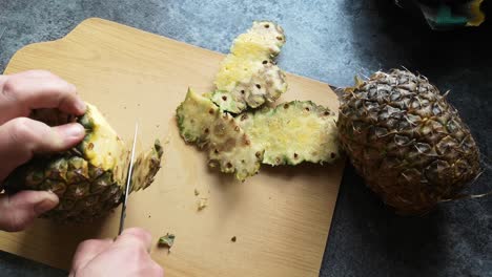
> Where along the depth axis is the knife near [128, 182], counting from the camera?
65.6 cm
